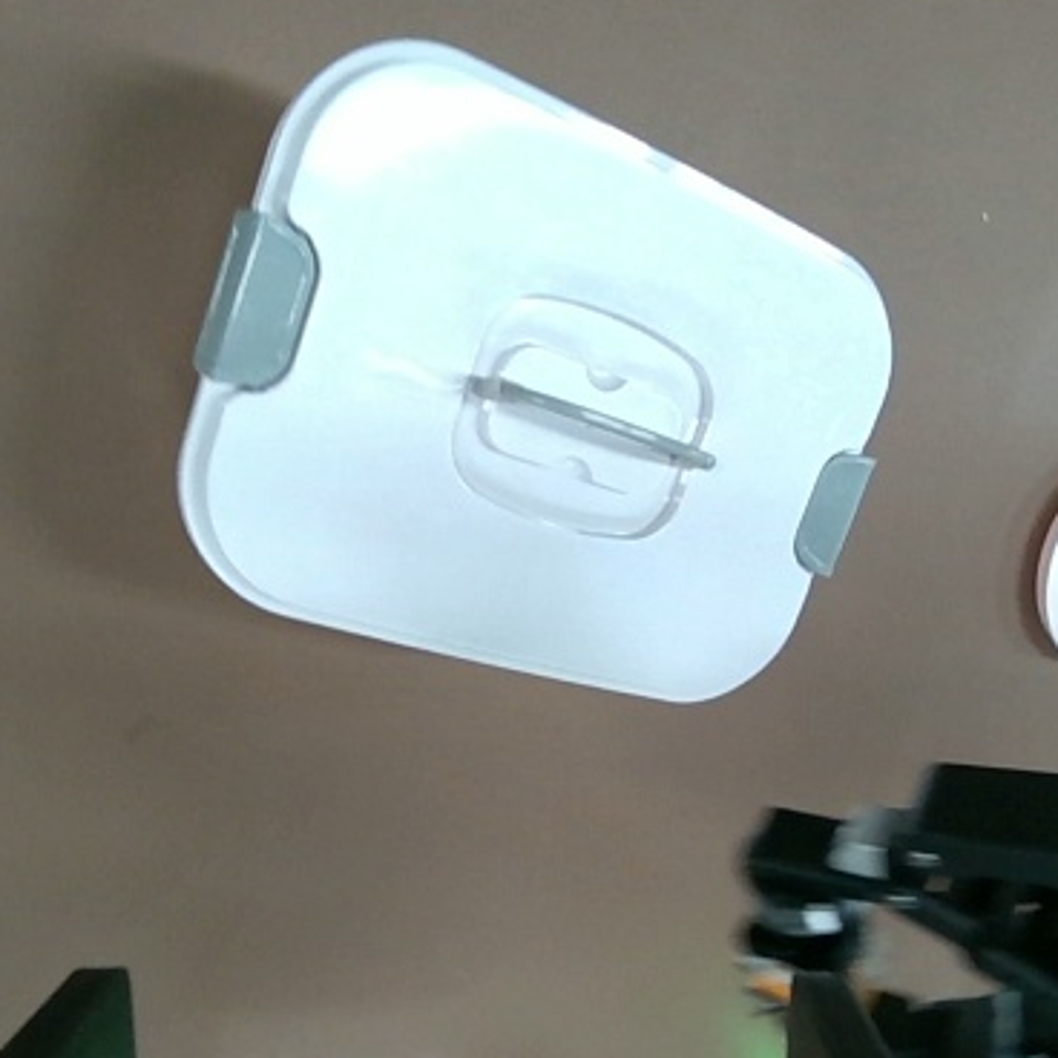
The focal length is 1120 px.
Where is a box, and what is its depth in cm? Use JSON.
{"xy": [536, 530], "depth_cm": 51.0}
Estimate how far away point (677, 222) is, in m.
0.490
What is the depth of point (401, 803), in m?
0.704
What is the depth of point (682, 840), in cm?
81.7
